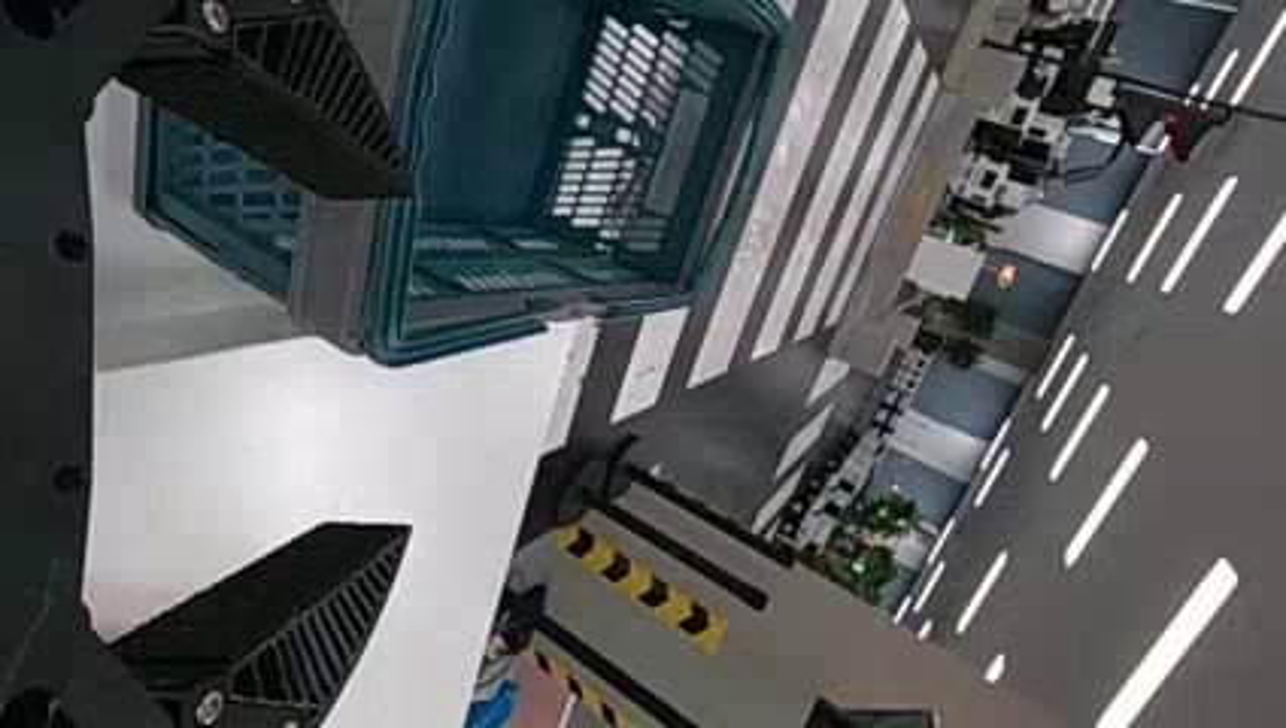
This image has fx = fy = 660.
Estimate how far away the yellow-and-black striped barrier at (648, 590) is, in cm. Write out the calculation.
Physical span: about 79.4 cm
Edge pixels: (560, 531), (721, 639)
Span in pixels = sqrt((721 - 560)^2 + (639 - 531)^2) = 194 px
Depth = focal length * physical span / span in pixels = 660 * 79.4 / 194 = 270.1 cm
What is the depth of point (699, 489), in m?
4.59
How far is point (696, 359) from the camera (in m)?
3.34
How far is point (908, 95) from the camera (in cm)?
475.2
